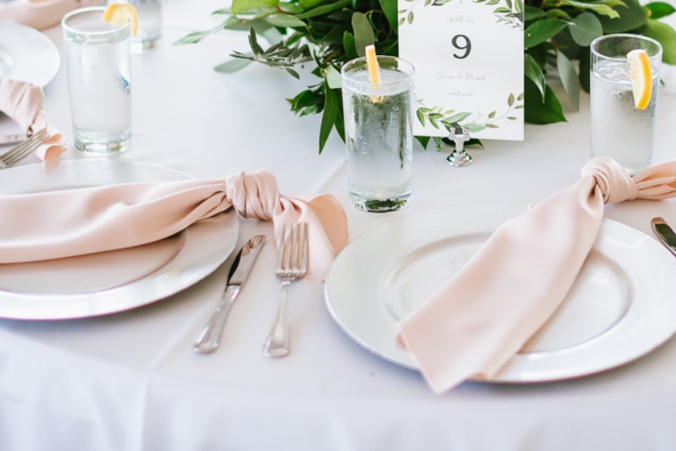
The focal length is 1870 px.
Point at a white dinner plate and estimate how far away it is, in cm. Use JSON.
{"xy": [566, 341], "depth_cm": 148.4}
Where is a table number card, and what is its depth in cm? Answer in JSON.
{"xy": [464, 52], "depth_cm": 178.6}
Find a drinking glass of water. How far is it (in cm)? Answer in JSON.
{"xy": [379, 132], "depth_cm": 169.2}
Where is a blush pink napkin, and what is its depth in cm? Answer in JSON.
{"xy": [96, 219], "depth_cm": 162.1}
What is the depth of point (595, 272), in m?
1.577
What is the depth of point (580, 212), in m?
1.614
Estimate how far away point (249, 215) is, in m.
1.666
